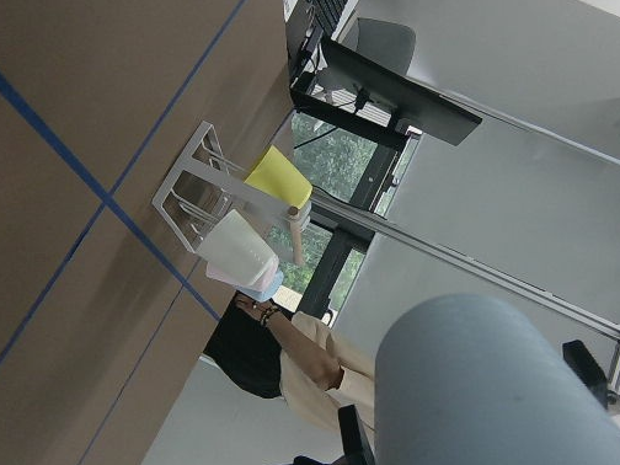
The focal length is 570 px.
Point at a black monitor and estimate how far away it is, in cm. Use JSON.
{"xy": [412, 105], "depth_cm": 110.0}
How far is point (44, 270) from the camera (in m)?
0.557
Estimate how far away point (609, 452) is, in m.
0.152
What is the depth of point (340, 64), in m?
1.078
